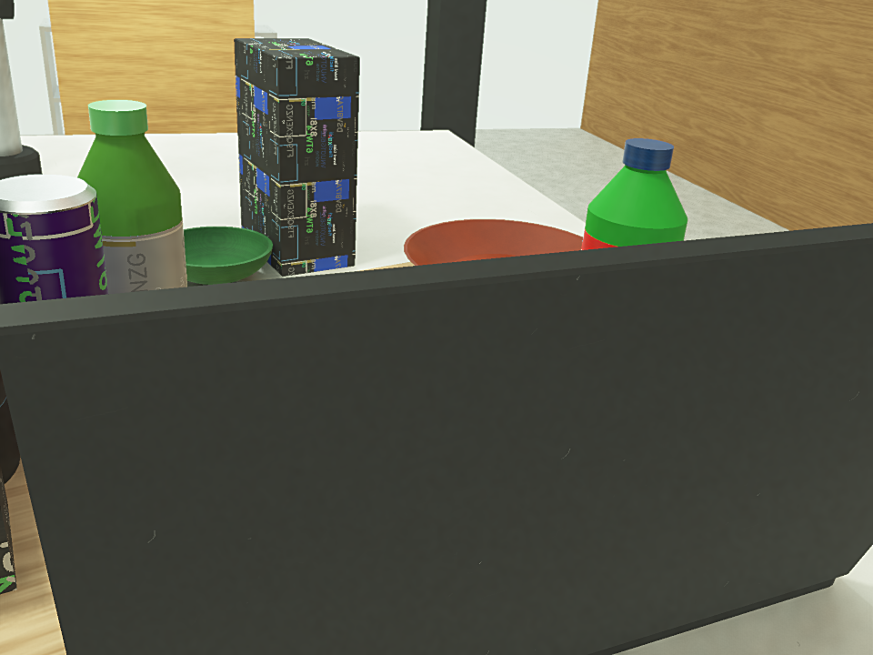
From the lens, the bowl at (224, 252) is about 68.7 cm away.
Measured from the camera, the box at (298, 150) is 62.9 cm away.
The distance of the bowl at (224, 252) from the box at (298, 150) is about 11.7 cm.
In camera coordinates, the laptop at (452, 449) has a depth of 20.3 cm.
In camera coordinates, the spot at (268, 33) has a depth of 221.7 cm.
The depth at the spot at (305, 360) is 16.5 cm.
